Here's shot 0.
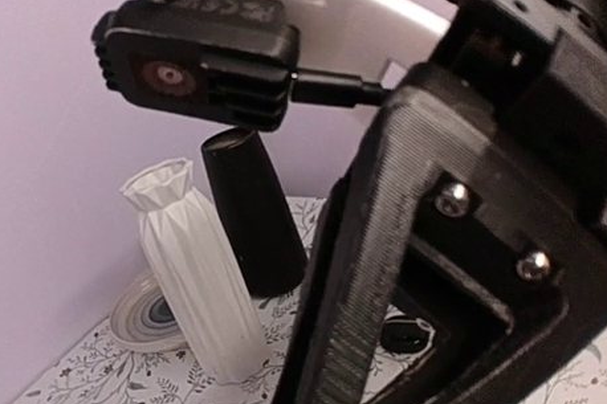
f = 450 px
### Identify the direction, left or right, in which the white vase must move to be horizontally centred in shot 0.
right

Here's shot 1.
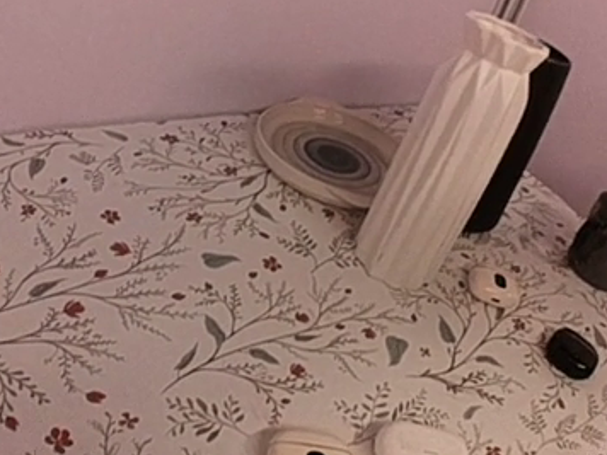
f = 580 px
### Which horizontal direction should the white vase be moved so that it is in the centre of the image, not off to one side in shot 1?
left

